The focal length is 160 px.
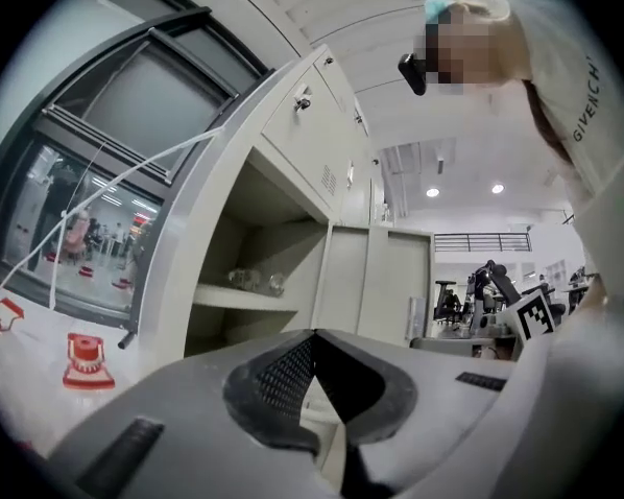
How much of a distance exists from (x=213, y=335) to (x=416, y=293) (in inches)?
26.76

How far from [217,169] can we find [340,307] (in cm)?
33.3

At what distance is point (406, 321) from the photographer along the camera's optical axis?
11.52 inches

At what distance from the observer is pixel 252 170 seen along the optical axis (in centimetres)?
27.7

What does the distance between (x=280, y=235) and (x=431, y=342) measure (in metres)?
0.462

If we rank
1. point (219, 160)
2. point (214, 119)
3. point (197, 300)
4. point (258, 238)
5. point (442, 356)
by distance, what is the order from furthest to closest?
point (214, 119)
point (258, 238)
point (197, 300)
point (219, 160)
point (442, 356)

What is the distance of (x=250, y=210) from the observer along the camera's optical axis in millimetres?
455

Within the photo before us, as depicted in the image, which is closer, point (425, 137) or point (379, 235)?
point (379, 235)

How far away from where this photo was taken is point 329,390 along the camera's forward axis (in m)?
0.080

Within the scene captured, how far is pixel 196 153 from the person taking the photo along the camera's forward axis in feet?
2.122

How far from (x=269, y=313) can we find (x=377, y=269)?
12.20 inches

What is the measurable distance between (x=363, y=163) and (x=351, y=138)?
0.160 metres

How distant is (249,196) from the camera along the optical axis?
373 mm

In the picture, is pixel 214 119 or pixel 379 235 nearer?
pixel 379 235

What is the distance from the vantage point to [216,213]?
16.5 cm

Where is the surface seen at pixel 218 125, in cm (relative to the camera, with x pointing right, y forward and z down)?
(-56.3, 72.2, -74.4)

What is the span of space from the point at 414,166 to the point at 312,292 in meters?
5.906

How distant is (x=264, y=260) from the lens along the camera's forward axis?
0.509 meters

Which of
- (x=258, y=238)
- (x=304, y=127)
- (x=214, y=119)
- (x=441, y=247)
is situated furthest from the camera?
(x=441, y=247)

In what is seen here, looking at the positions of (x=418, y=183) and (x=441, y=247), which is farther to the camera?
(x=441, y=247)

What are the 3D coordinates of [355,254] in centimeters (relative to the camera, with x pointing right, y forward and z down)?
(10.1, 36.0, 1.1)

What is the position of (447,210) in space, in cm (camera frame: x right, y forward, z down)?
(578.9, 543.1, -168.3)

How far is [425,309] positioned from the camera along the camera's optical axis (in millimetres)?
284
